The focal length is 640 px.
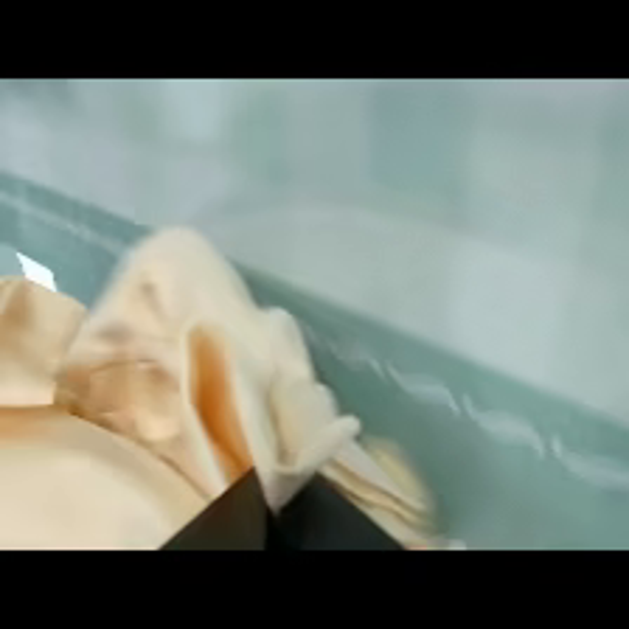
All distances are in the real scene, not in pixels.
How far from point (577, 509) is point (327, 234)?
0.140m

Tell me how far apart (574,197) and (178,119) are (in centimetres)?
20.1

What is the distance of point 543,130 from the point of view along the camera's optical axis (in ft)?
0.631

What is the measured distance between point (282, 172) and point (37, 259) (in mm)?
279

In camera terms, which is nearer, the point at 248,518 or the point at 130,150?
the point at 248,518

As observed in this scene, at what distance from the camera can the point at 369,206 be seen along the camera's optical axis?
0.803 ft

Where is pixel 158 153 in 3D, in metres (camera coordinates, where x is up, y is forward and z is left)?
(0.104, 0.341, 0.061)

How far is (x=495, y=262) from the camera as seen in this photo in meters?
0.216

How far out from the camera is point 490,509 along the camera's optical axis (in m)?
0.252

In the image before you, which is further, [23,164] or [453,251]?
[23,164]

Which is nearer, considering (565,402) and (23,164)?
(565,402)

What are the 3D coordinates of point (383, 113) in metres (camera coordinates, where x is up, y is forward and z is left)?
(0.084, 0.229, -0.039)

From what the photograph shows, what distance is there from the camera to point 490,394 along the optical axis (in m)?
0.237

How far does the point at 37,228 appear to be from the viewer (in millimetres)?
472

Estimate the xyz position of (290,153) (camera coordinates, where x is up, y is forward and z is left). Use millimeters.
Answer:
(81, 265, -7)

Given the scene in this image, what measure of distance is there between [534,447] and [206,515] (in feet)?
0.451

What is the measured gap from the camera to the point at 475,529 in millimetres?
259

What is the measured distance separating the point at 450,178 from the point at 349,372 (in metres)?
0.100

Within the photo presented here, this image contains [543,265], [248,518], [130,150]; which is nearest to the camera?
[248,518]

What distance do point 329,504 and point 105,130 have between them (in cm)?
29.3

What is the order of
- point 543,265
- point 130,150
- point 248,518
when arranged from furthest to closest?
point 130,150
point 543,265
point 248,518

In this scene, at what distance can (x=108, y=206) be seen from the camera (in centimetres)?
39.3

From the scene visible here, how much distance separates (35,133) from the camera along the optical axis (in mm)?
434
